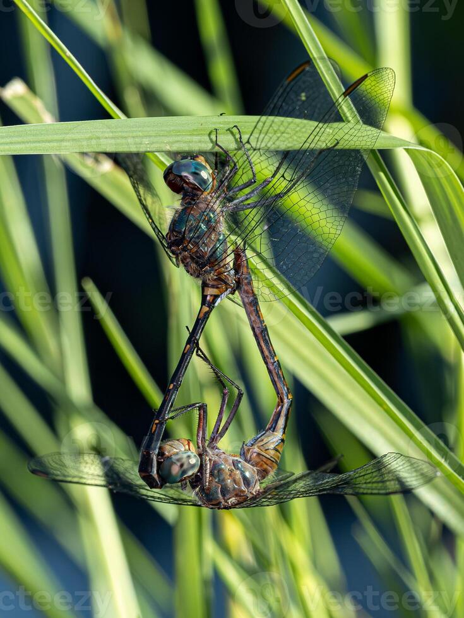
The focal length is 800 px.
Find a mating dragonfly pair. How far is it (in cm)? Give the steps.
Position in the image: (221, 263)
Opposite edges: (199, 503), (310, 62)
Span in pixels = sqrt((310 - 199)^2 + (503 - 62)^2) = 455 px
Actual span ≈ 5.2 cm
Distance = focal length * actual span / span in pixels = 800 * 5.2 / 455 = 9.1 cm
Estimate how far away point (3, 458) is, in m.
0.134
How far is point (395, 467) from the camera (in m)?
0.087
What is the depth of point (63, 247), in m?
0.118
